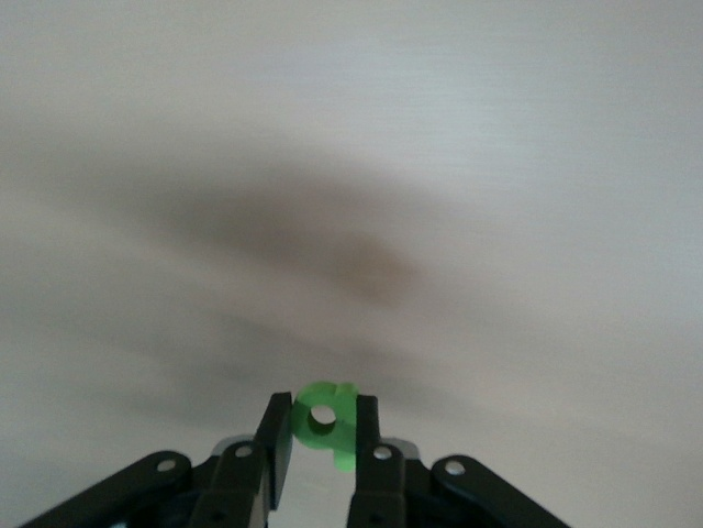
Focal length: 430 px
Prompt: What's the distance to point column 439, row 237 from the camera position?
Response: 0.181 m.

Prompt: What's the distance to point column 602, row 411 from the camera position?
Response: 0.201 m.

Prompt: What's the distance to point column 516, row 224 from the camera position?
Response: 0.179 m.

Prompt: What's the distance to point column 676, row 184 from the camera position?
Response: 0.174 m.

